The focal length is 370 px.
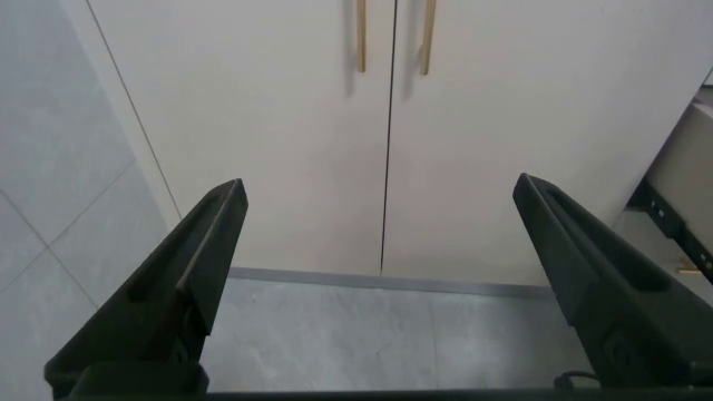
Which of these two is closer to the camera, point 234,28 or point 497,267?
point 234,28

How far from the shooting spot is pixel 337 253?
0.731 m

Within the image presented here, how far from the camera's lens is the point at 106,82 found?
53.4 centimetres

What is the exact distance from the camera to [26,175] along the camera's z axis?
437 millimetres

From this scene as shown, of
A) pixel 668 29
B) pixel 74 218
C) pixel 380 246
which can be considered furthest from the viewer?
pixel 380 246

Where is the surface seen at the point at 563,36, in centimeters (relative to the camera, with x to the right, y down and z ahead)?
(26.4, -21.8, 44.3)

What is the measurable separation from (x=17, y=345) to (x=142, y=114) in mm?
354

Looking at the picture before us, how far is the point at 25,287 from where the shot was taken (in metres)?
0.444

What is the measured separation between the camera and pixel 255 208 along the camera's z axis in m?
0.670

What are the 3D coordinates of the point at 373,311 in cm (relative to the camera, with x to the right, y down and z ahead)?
(4.5, 23.8, 82.5)

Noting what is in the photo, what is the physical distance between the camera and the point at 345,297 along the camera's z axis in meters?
0.854

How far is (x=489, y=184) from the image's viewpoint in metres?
0.597

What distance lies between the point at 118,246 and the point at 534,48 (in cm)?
69.7

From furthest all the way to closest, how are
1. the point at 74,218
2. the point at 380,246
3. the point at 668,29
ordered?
the point at 380,246 → the point at 74,218 → the point at 668,29

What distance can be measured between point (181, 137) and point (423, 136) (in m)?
0.392

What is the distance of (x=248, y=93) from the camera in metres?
0.526

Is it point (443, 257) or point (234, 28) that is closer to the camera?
point (234, 28)

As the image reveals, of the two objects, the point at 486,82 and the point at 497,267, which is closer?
the point at 486,82

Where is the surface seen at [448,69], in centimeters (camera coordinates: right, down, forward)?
(12.8, -18.8, 48.1)

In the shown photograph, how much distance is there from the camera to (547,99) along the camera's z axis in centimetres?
49.6

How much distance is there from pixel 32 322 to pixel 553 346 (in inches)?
35.46

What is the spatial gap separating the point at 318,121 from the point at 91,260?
15.96 inches

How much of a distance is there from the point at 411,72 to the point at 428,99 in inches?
1.84
